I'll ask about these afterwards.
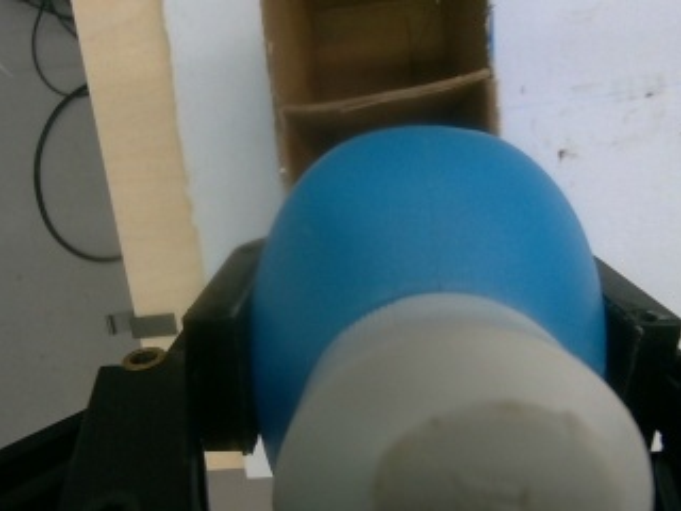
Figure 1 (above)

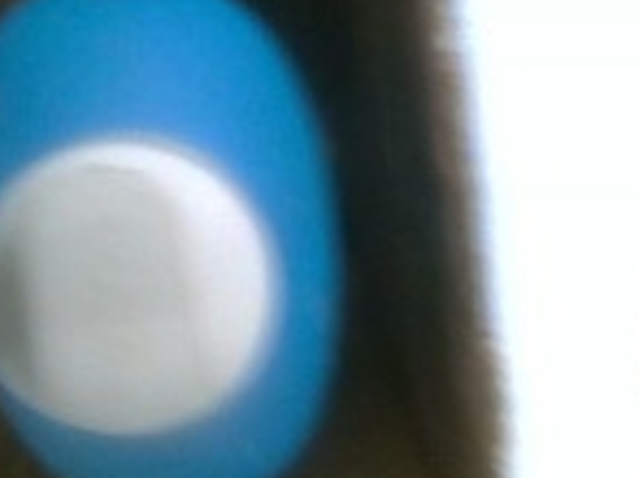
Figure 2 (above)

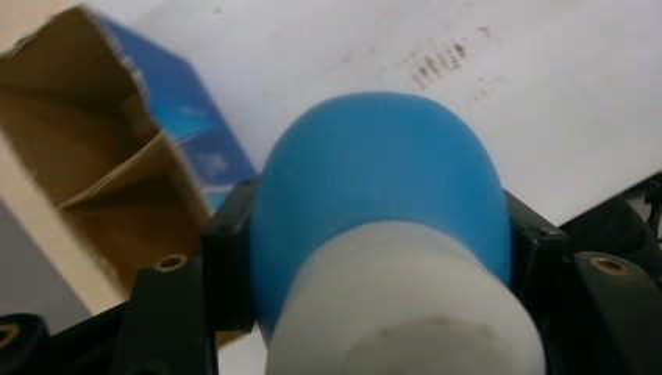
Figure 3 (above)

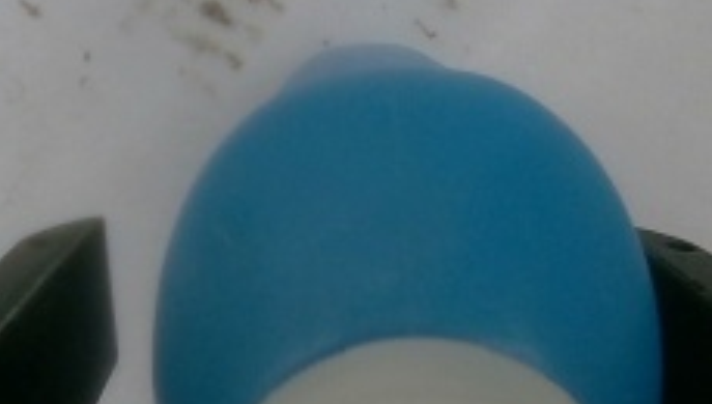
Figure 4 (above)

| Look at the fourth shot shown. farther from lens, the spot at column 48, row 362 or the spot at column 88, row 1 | the spot at column 88, row 1 |
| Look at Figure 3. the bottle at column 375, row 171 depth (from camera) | 0.073 m |
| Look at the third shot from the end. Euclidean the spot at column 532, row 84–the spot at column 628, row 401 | 0.114 m |
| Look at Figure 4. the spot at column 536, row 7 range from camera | 0.213 m |
